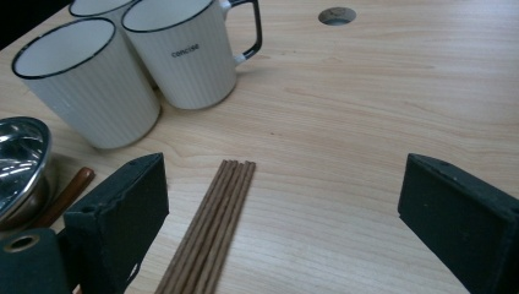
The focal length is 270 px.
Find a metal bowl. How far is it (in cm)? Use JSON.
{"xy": [26, 195], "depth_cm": 19.7}
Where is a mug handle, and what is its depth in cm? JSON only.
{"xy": [244, 56], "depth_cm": 29.3}
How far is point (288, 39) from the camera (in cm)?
34.2
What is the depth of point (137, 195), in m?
0.073
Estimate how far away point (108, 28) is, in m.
0.237
